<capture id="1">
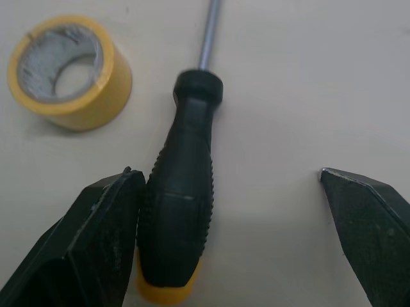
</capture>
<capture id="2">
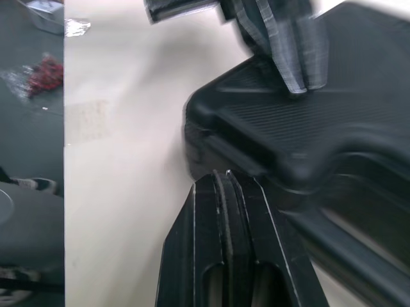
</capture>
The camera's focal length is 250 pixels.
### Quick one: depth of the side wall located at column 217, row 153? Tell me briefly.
Close to 10.1 cm.

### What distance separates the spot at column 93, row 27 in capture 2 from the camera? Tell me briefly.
27.4 cm from the camera.

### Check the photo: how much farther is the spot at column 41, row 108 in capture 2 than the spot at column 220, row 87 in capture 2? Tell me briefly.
77.2 cm, approximately.

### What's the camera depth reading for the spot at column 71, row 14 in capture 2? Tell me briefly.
It's roughly 29.2 cm from the lens.

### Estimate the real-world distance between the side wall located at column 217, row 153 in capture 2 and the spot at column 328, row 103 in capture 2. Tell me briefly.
They're about 4.7 cm apart.

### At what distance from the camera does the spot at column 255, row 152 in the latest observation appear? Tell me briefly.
The depth is 9.1 cm.

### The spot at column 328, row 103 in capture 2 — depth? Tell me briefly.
Around 9.7 cm.

